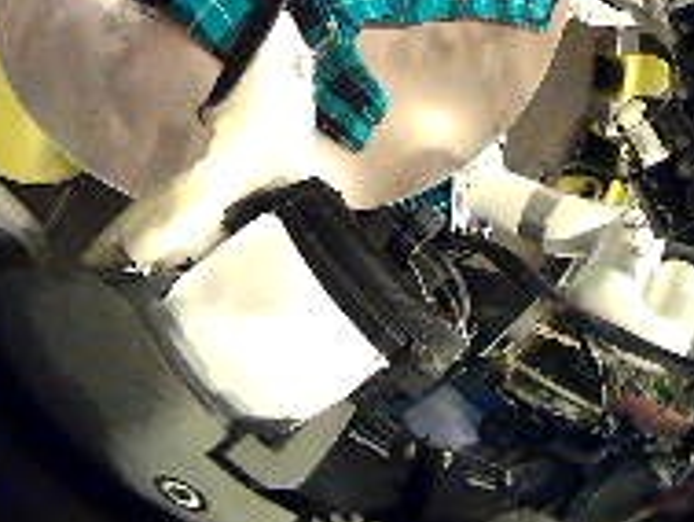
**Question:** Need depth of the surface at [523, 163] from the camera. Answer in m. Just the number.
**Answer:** 1.730

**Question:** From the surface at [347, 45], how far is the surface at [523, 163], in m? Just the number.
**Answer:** 2.078

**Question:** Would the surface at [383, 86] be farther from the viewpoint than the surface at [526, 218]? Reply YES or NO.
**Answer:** NO.

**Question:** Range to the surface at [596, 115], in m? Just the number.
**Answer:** 2.097

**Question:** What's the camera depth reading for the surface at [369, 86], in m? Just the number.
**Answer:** 0.197

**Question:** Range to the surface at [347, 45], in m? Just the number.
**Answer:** 0.160

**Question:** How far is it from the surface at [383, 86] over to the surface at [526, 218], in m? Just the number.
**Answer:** 0.293

